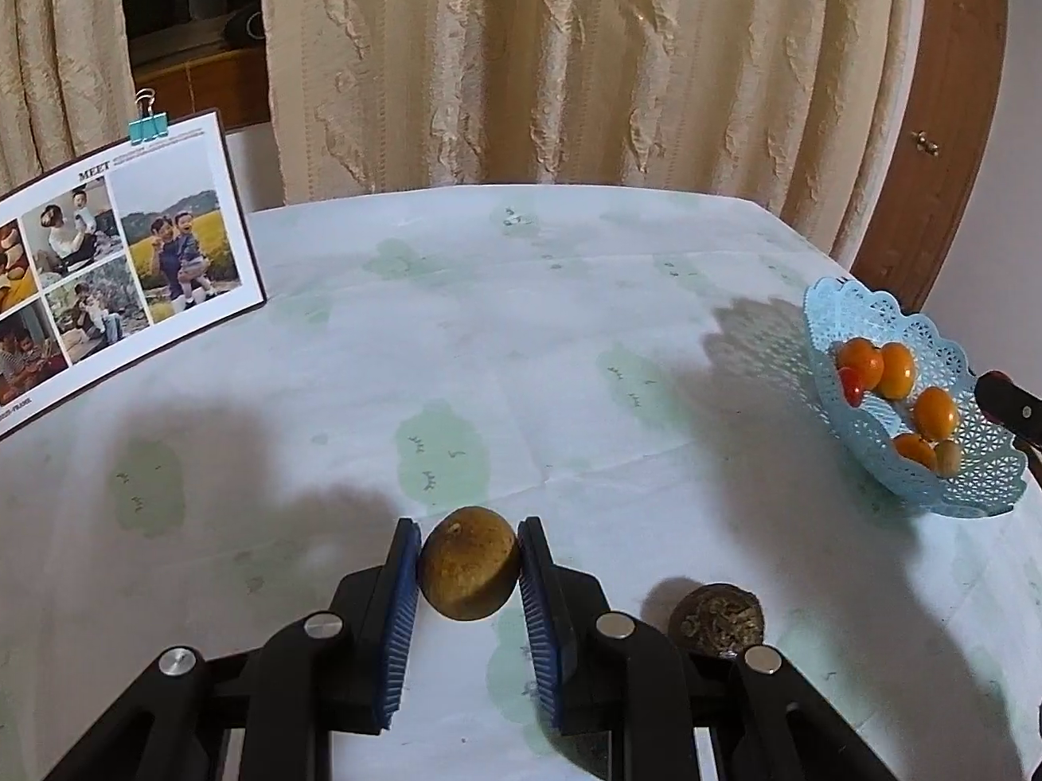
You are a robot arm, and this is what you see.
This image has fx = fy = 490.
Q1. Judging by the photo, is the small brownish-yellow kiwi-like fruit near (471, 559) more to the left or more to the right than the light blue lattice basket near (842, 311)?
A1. Left

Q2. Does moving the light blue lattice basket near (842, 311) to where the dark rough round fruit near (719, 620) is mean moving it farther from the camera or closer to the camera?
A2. Closer

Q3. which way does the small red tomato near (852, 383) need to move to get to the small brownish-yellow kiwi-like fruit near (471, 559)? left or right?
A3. Left

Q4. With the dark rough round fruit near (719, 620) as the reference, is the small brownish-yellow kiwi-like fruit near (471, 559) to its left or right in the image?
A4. Left

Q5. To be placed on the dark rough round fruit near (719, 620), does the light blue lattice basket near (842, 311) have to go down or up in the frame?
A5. Down

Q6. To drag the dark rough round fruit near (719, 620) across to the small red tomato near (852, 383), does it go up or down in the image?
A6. Up

